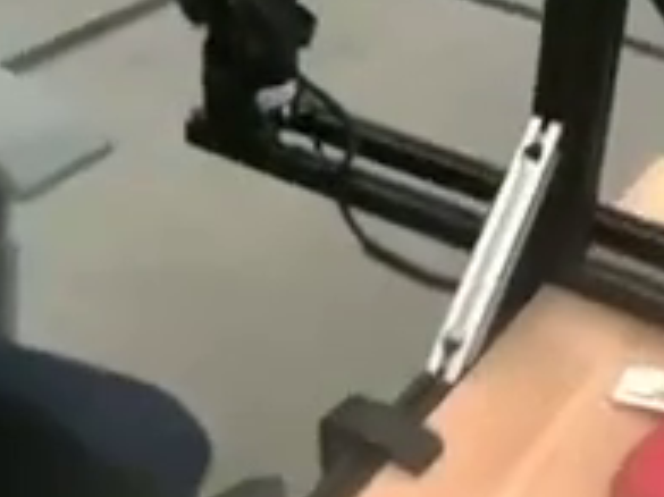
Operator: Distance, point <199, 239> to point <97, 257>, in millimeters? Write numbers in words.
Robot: One hundred forty-one millimetres
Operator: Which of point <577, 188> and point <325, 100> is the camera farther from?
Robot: Point <325, 100>
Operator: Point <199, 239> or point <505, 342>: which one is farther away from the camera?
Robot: Point <199, 239>
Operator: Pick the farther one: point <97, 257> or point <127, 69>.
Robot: Point <127, 69>
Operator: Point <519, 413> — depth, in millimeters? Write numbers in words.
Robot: Five hundred seventy-seven millimetres
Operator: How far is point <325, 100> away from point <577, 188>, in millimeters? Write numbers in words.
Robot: Two hundred fifteen millimetres
